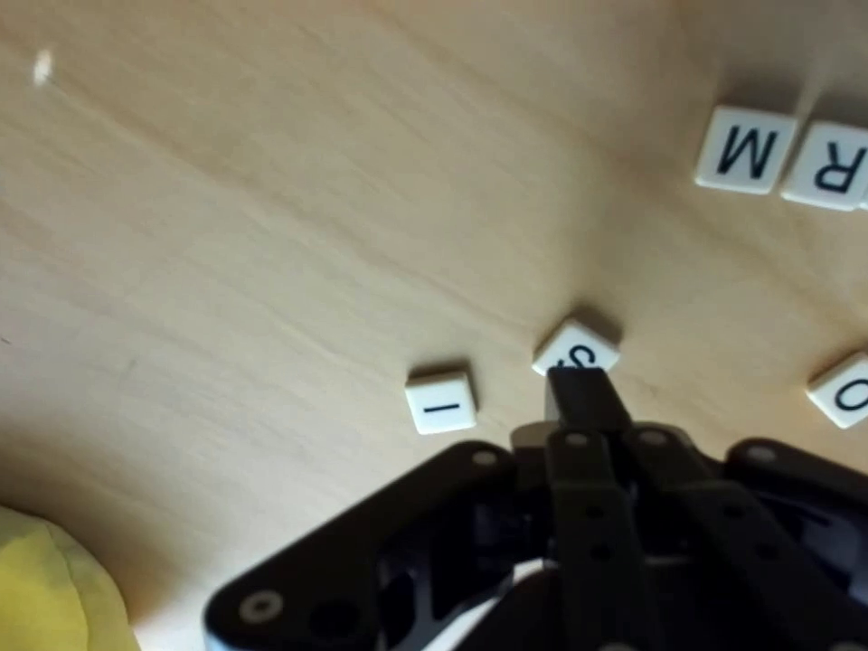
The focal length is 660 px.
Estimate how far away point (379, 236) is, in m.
0.172
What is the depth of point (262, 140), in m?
0.160
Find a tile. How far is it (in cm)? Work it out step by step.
Location: (748, 134)
Endpoints: (735, 191), (757, 110)
Size in pixels = √((757 - 735)² + (191 - 110)²) = 84 px
Real size ≈ 1.9 cm
Distance = focal length × real size / size in pixels = 660 × 1.9 / 84 = 14.9 cm
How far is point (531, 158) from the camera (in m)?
0.159
